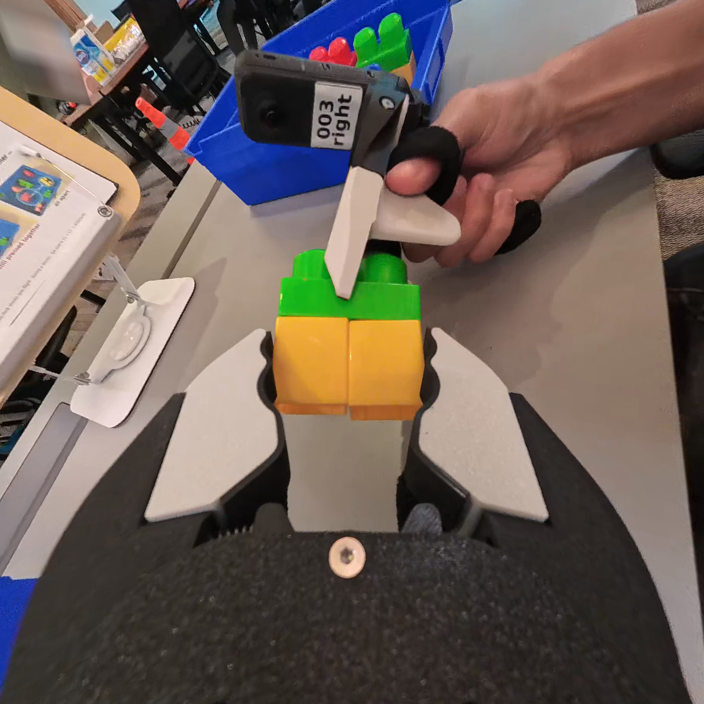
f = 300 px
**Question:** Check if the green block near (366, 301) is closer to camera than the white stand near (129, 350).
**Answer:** Yes

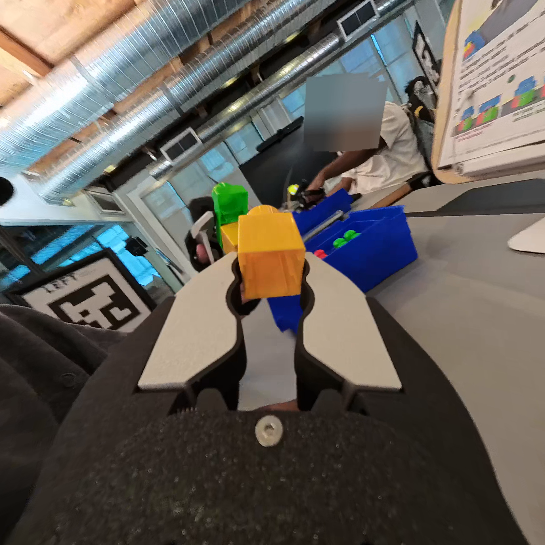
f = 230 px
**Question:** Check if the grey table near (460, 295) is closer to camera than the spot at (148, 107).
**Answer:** Yes

